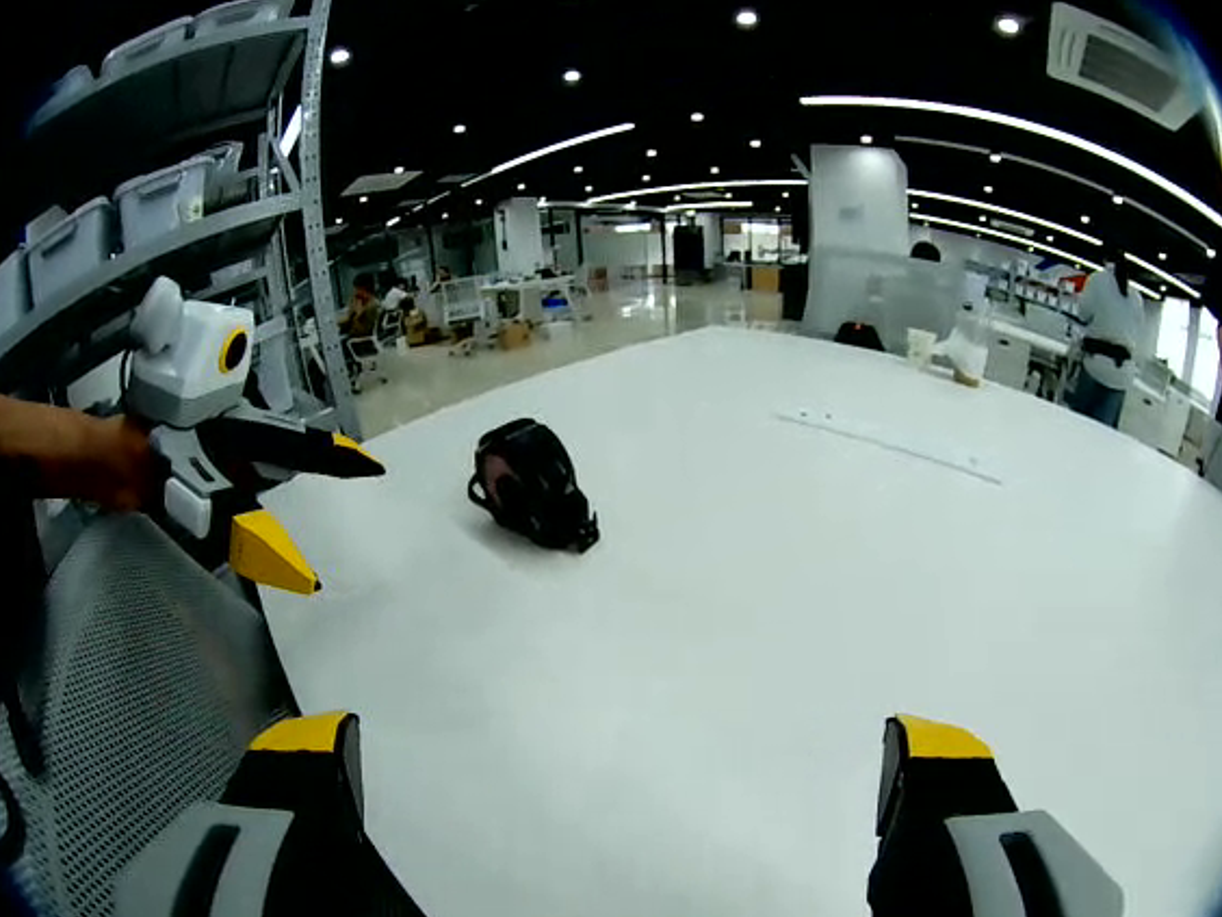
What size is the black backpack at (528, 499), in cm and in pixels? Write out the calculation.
Real size ≈ 9.8 cm
Opposite edges: (499, 428), (550, 550)
Size in pixels = sqrt((550 - 499)^2 + (550 - 428)^2) = 132 px
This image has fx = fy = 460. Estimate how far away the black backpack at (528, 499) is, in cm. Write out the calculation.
Distance = focal length * real size / size in pixels = 460 * 9.8 / 132 = 34.2 cm
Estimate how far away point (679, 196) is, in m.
4.817
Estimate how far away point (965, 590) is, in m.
0.260
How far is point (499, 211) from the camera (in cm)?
478.1
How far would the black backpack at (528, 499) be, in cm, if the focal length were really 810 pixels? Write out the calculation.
Distance = focal length * real size / size in pixels = 810 * 9.8 / 132 = 60.1 cm
